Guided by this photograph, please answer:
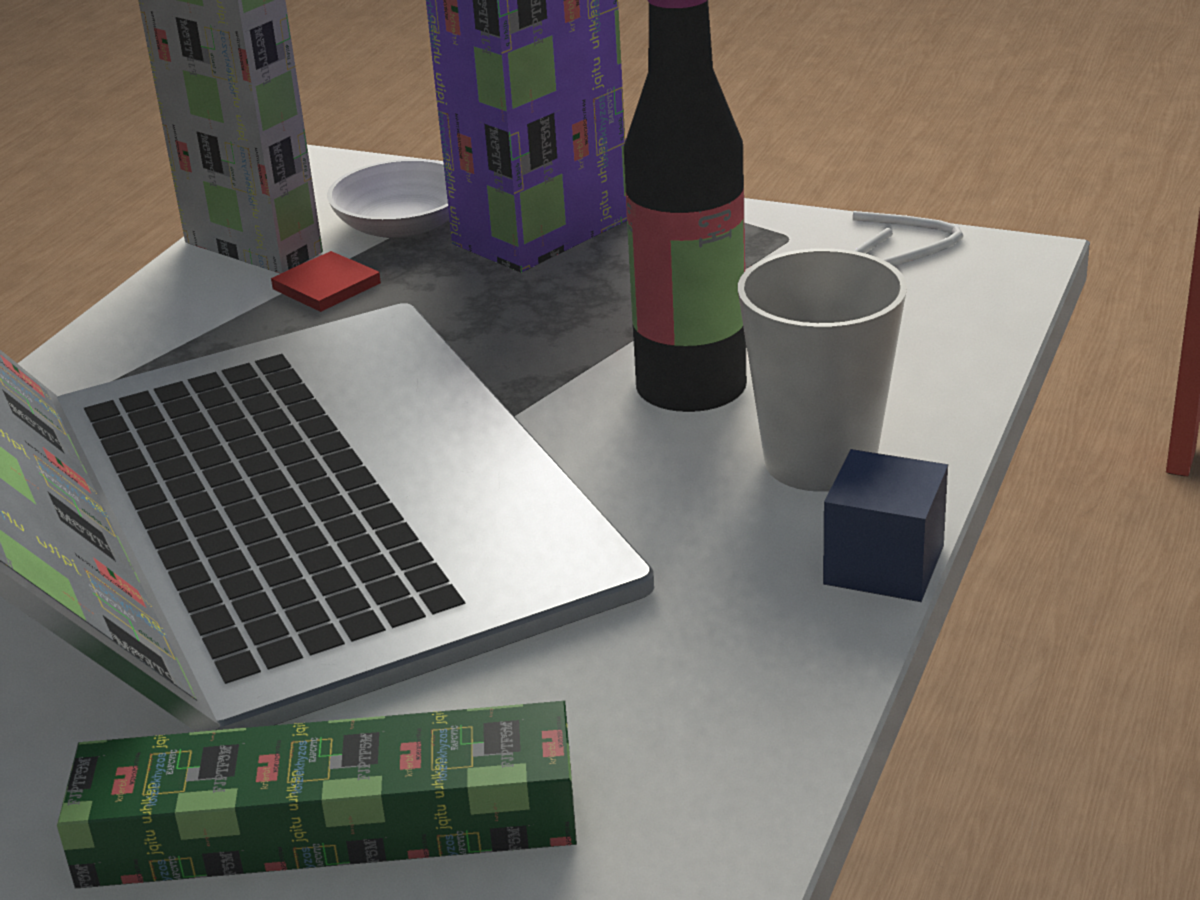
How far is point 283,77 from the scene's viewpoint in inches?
43.07

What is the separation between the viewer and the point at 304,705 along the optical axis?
30.84 inches

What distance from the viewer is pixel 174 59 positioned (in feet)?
3.63

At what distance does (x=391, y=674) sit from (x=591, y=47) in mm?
459

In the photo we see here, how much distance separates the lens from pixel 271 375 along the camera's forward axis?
1010 mm

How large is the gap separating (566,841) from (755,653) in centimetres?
13.8

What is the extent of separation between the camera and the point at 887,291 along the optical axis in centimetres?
89.6

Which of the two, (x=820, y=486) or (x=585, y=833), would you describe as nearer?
(x=585, y=833)

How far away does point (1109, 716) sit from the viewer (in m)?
2.14

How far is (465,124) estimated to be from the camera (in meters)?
1.10

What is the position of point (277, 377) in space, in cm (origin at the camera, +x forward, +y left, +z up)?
(100.8, 17.5, 3.9)

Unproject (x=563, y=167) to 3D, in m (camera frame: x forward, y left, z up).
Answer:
(1.119, 0.022, 0.170)

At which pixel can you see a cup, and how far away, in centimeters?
[820, 364], 86.1 centimeters

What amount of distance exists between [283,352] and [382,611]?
25.5 cm

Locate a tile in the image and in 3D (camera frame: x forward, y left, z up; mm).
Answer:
(325,281), at (1113, 164, 101)

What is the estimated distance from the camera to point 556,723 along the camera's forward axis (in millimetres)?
723

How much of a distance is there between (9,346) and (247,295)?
6.792 feet

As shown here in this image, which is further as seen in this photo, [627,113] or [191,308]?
[627,113]

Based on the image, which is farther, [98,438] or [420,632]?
[98,438]
